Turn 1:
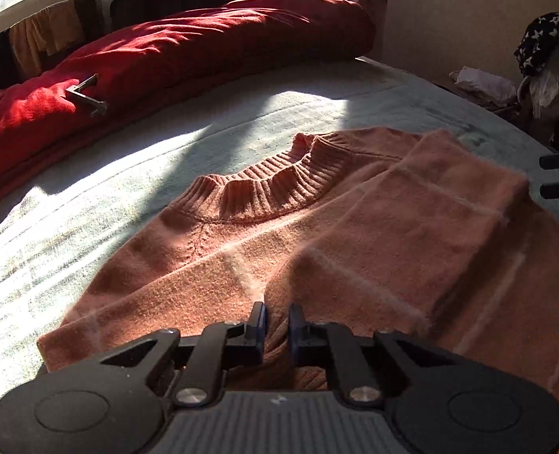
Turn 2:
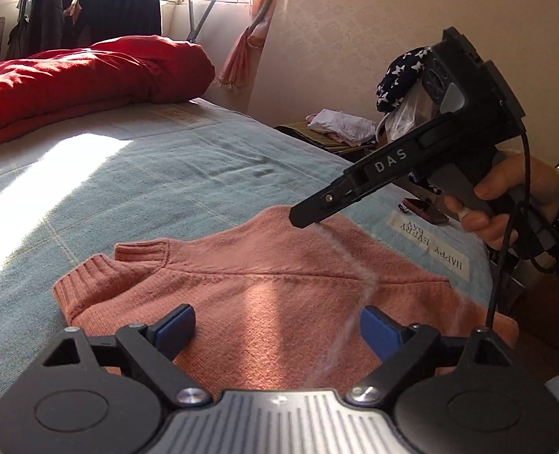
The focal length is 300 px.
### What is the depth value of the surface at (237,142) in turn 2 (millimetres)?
571

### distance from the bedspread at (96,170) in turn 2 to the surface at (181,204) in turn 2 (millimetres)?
153

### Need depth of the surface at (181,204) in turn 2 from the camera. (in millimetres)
330

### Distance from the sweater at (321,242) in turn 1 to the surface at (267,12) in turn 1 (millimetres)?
609

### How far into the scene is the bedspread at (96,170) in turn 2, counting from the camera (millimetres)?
351

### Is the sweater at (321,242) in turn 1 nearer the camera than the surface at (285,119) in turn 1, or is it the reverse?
sweater at (321,242) in turn 1

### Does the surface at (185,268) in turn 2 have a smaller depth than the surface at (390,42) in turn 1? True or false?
True

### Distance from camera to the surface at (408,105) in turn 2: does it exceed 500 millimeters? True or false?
True

